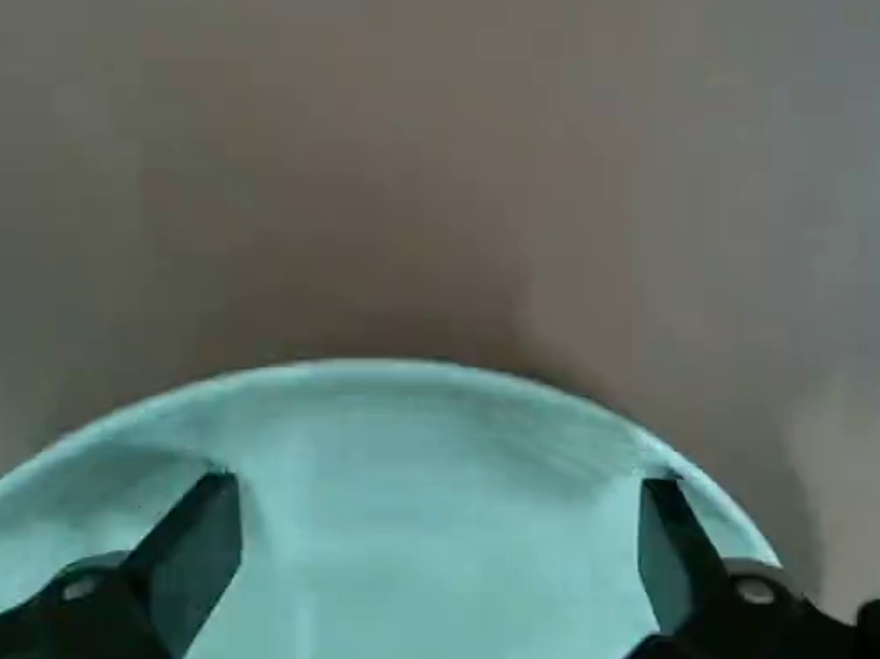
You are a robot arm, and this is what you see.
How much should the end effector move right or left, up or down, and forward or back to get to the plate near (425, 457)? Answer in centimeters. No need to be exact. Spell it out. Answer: zero centimetres left, one centimetre up and one centimetre back
